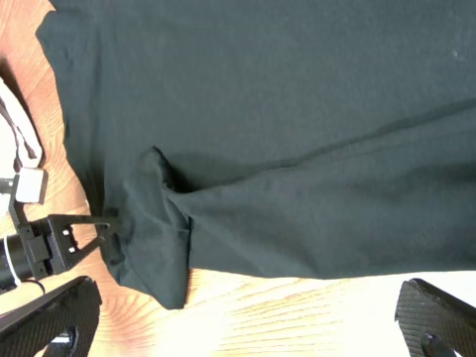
lateral delta fingertips to the black fabric at pixel x=353, y=120
(Unit: cm) 8.0 cm right
up or down, tool frame, gripper line to the black fabric at pixel x=353, y=120, how far
(Unit: cm) 0.8 cm up
how far in front of the tool tip is the black fabric at pixel x=353, y=120, along the approach
(Unit: cm) 17.1 cm
